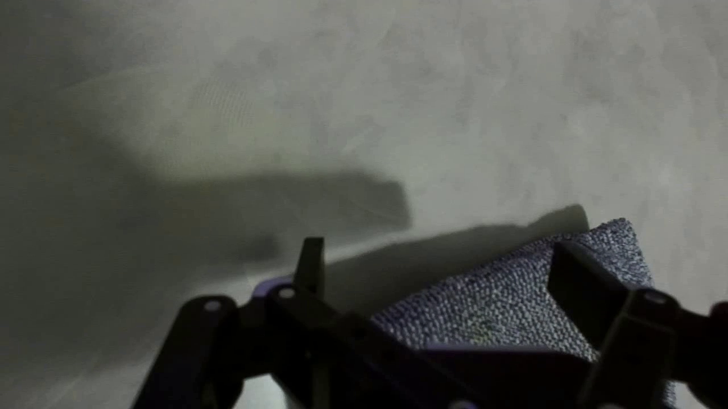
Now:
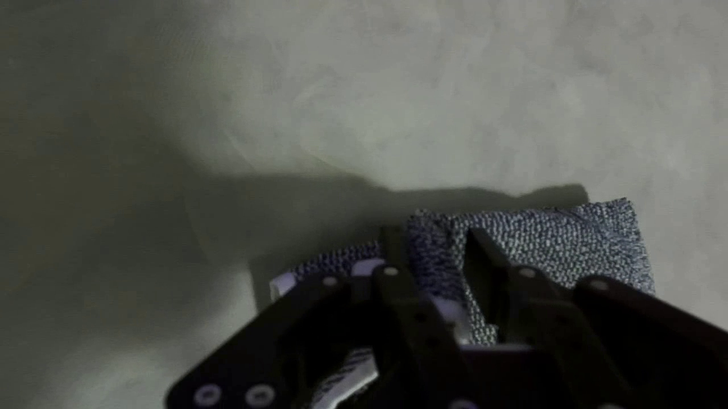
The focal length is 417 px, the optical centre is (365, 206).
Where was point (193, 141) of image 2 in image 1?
[248, 205]
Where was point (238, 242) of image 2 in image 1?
hidden
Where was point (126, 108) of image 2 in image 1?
[182, 178]
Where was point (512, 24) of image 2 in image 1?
[527, 62]
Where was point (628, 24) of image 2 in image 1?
[623, 53]
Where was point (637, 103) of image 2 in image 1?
[634, 128]
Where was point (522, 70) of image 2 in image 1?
[538, 105]
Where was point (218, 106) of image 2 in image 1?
[270, 167]
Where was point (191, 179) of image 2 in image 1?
[249, 243]
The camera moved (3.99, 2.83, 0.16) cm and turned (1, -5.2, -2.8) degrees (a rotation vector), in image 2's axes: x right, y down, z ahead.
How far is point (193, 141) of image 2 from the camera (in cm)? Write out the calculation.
In image 1: (248, 205)
Lens distortion: small
Without the rotation = (248, 205) rotated by (-1, 5.2, 2.8) degrees = (288, 208)
Parallax in x = 288 - 193 = 95 px
Pixels from centre = 288 - 365 = -77 px
Depth = (focal length × move right - pixels from centre × move ahead) / parallax = (417 × 3.99 - (-77) × 0.16) / 95 = (1663.83 - (-12.32)) / 95 = 1676.15 / 95 = 17.6 cm
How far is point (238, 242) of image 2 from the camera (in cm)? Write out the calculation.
In image 1: hidden, so can't triangulate
Depth ≈ 18.3 cm
